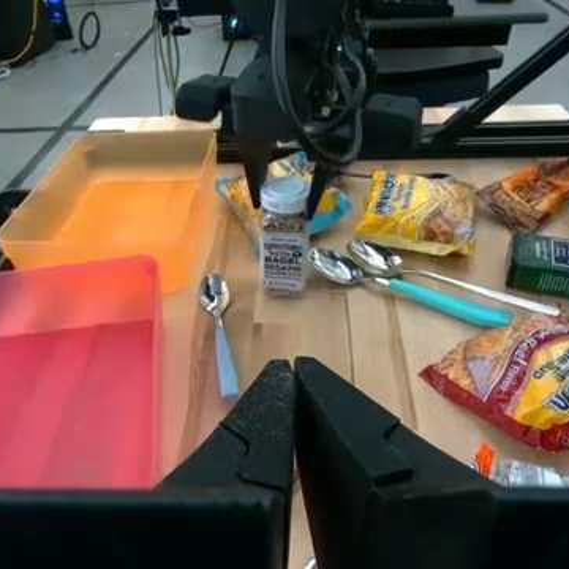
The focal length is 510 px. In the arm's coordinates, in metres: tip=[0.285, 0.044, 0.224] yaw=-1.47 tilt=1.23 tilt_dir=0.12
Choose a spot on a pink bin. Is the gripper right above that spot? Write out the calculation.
Pink bin: pixel (33, 376)
Spot straight below the gripper: below the image
Error right in the image ~ -0.213 m
Error up in the image ~ 0.223 m
Image right, in the arm's axes = (cos(yaw), sin(yaw)) = (cos(-1.47), sin(-1.47)) = (0.101, -0.995)
Image up, in the arm's axes = (-sin(yaw), cos(yaw)) = (0.995, 0.101)
Move = error right * image right + error up * image up = -0.213 * (0.101, -0.995) + 0.223 * (0.995, 0.101) = (0.200, 0.234) m
New position = tip + move = (0.285, 0.044) + (0.200, 0.234) = (0.485, 0.278) m
Length of the move = sqrt(0.200**2 + 0.234**2) = 0.308 m
Lined up (within 0.02 m)? 0.308 >= 0.02, so no
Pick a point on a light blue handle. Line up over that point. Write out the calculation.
Light blue handle: pixel (222, 329)
Spot straight below the gripper: below the image
Error right in the image ~ -0.050 m
Error up in the image ~ 0.264 m
Image right, in the arm's axes = (cos(yaw), sin(yaw)) = (cos(-1.47), sin(-1.47)) = (0.101, -0.995)
Image up, in the arm's axes = (-sin(yaw), cos(yaw)) = (0.995, 0.101)
Move = error right * image right + error up * image up = -0.050 * (0.101, -0.995) + 0.264 * (0.995, 0.101) = (0.258, 0.076) m
New position = tip + move = (0.285, 0.044) + (0.258, 0.076) = (0.543, 0.120) m
Length of the move = sqrt(0.258**2 + 0.076**2) = 0.269 m
Already lined up (within 0.02 m)? 0.269 >= 0.02, so no
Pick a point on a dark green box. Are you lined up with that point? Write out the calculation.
Dark green box: pixel (557, 264)
Spot straight below the gripper: below the image
Error right in the image ~ 0.256 m
Error up in the image ~ 0.296 m
Image right, in the arm's axes = (cos(yaw), sin(yaw)) = (cos(-1.47), sin(-1.47)) = (0.101, -0.995)
Image up, in the arm's axes = (-sin(yaw), cos(yaw)) = (0.995, 0.101)
Move = error right * image right + error up * image up = 0.256 * (0.101, -0.995) + 0.296 * (0.995, 0.101) = (0.320, -0.225) m
New position = tip + move = (0.285, 0.044) + (0.320, -0.225) = (0.605, -0.181) m
Length of the move = sqrt(0.320**2 + (-0.225)**2) = 0.391 m
Lined up (within 0.02 m)? 0.391 >= 0.02, so no
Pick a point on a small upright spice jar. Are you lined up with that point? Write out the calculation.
Small upright spice jar: pixel (283, 237)
Spot straight below the gripper: below the image
Error right in the image ~ 0.012 m
Error up in the image ~ 0.303 m
Image right, in the arm's axes = (cos(yaw), sin(yaw)) = (cos(-1.47), sin(-1.47)) = (0.101, -0.995)
Image up, in the arm's axes = (-sin(yaw), cos(yaw)) = (0.995, 0.101)
Move = error right * image right + error up * image up = 0.012 * (0.101, -0.995) + 0.303 * (0.995, 0.101) = (0.303, 0.019) m
New position = tip + move = (0.285, 0.044) + (0.303, 0.019) = (0.588, 0.063) m
Length of the move = sqrt(0.303**2 + 0.019**2) = 0.304 m
Lined up (within 0.02 m)? 0.304 >= 0.02, so no
